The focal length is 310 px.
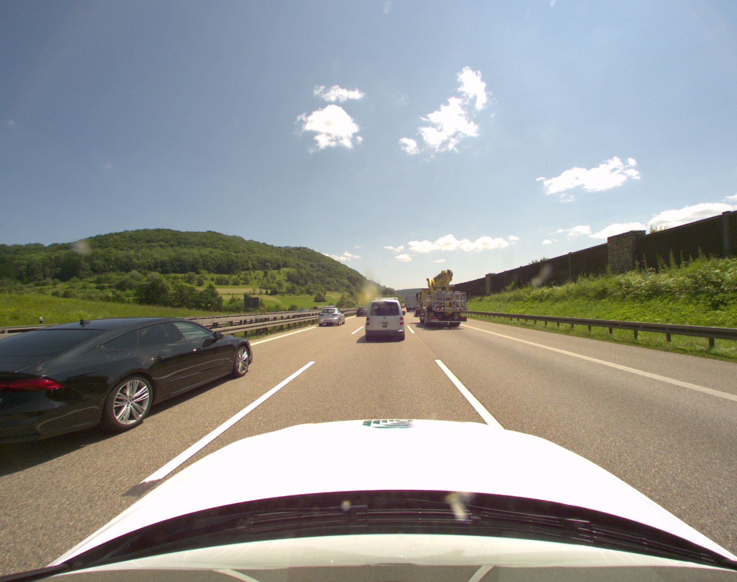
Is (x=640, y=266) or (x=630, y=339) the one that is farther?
(x=640, y=266)

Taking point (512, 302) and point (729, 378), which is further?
point (512, 302)

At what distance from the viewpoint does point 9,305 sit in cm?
2770

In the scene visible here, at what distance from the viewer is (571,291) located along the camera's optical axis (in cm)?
2294

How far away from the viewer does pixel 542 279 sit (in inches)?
1245

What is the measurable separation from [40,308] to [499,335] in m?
38.8

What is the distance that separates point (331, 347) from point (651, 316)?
14.5 meters

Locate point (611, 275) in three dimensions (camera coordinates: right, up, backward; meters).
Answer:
(16.27, 1.00, -19.90)

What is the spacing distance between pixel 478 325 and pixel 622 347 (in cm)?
1165

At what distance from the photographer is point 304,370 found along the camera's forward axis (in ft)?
24.2

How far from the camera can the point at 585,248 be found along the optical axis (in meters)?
24.4

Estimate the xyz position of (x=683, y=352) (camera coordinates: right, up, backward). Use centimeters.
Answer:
(897, -171, -828)

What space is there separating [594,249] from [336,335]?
2139cm

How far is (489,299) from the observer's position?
42.2m

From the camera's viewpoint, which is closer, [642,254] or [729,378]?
[729,378]

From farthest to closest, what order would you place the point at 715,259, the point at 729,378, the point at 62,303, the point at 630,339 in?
1. the point at 62,303
2. the point at 715,259
3. the point at 630,339
4. the point at 729,378

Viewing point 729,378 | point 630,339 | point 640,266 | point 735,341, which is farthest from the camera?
point 640,266

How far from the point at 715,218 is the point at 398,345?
1741cm

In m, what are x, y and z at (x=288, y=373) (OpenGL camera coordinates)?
(-1.88, -1.92, -7.34)

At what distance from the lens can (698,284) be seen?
1274 cm

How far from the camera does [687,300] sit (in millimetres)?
12727

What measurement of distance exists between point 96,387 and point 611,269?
25.4 meters

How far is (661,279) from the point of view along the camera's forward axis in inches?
586
